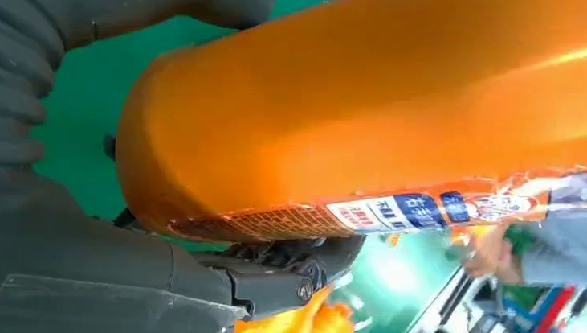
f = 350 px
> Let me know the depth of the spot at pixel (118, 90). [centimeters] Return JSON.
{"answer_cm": 19.4}
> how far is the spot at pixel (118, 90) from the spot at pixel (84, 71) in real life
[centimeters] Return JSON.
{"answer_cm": 1.9}
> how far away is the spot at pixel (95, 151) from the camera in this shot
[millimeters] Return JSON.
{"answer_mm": 199}
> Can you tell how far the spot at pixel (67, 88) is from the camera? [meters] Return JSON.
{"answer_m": 0.178}
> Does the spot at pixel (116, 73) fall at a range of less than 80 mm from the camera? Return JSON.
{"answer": false}
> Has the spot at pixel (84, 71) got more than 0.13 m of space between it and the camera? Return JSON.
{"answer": true}
